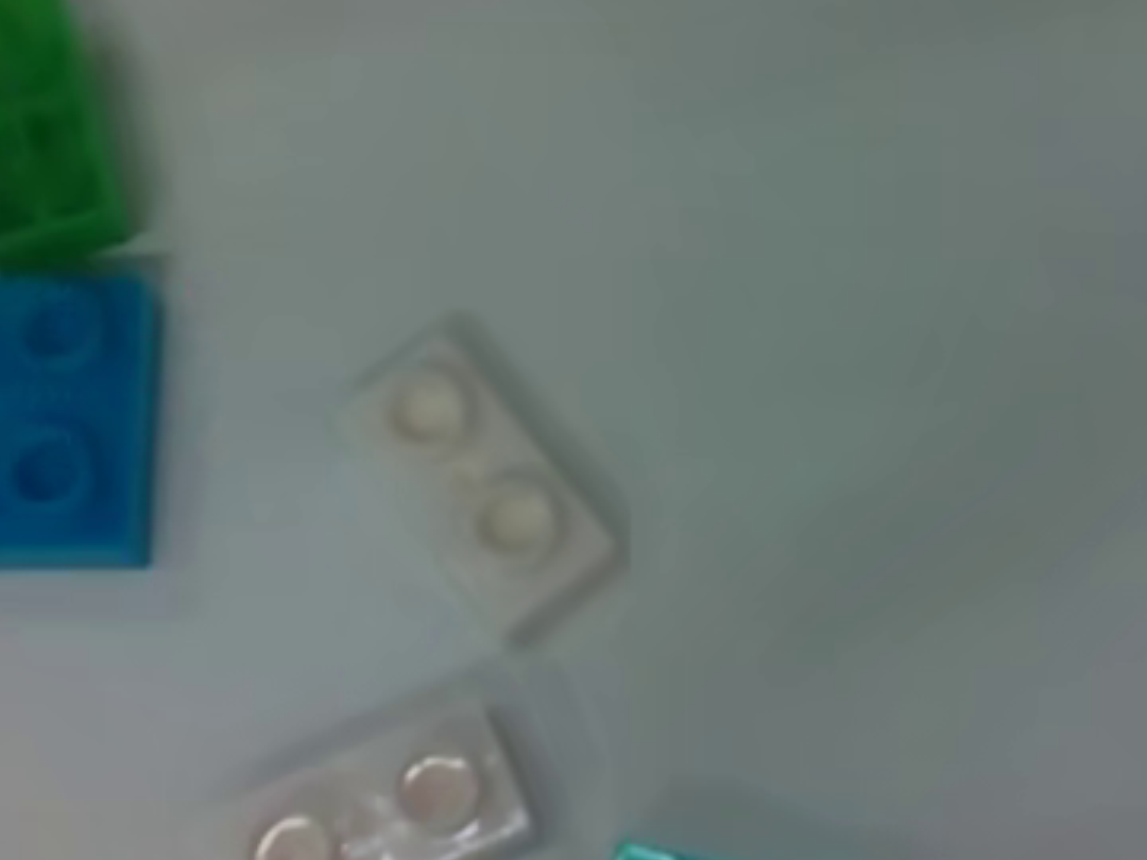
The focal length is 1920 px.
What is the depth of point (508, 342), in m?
0.22
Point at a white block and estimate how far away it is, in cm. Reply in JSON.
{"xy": [508, 523], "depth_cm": 20.3}
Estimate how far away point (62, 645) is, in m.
0.21
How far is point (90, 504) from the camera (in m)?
0.20
